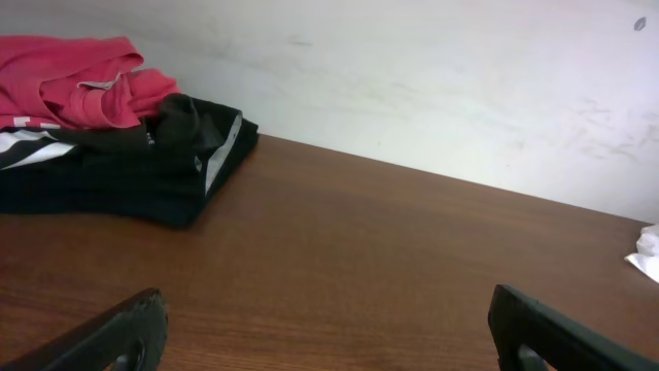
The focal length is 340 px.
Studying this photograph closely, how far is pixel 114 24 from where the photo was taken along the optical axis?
0.527 meters

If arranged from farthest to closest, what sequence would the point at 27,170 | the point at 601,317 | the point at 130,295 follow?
1. the point at 601,317
2. the point at 27,170
3. the point at 130,295

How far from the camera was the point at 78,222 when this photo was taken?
1.053ft

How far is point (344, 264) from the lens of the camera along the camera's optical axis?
370 millimetres

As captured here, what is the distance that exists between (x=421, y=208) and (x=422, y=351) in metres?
0.265

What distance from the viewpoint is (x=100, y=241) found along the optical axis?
0.308 m

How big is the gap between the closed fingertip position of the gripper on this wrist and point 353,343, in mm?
217

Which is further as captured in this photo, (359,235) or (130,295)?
(359,235)

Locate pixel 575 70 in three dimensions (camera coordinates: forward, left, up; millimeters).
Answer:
(576, -425, 201)

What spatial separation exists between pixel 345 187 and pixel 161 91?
0.284m

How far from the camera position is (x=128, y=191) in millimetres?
321

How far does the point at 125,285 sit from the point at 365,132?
1.508 feet

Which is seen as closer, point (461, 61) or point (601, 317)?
point (601, 317)

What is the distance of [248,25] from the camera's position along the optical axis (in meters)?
0.532

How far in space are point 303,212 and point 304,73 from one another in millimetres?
265

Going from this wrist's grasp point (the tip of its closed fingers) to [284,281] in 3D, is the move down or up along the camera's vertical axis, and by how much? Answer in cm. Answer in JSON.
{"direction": "down", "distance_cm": 5.9}

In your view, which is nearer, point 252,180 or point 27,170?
point 27,170

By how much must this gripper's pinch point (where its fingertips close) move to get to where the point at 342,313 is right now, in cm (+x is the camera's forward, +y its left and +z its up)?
(21.4, -1.1, -8.4)

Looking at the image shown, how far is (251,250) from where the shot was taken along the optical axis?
0.349 metres

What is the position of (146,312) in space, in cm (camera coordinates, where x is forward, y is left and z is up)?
(8.6, 4.8, -3.3)

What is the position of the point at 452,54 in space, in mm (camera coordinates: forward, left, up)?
(559, -204, 222)

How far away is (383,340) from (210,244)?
0.192 metres

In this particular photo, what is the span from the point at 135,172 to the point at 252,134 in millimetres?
253

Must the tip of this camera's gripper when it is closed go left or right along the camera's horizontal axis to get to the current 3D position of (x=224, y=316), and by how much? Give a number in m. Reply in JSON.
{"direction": "left", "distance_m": 0.087}

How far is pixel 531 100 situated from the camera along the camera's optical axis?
600mm

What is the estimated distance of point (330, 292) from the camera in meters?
0.329

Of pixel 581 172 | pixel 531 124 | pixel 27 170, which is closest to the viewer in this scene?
pixel 27 170
